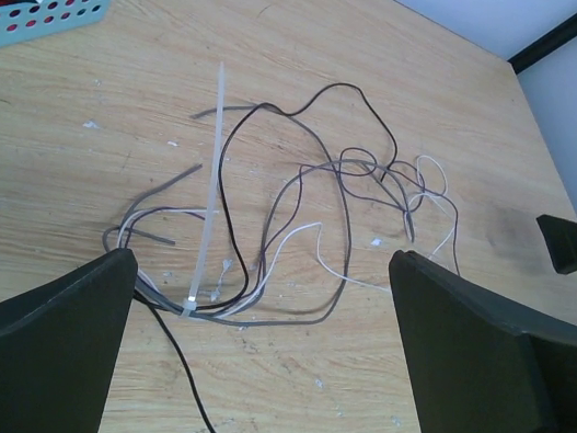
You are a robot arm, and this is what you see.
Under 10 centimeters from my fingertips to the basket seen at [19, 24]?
no
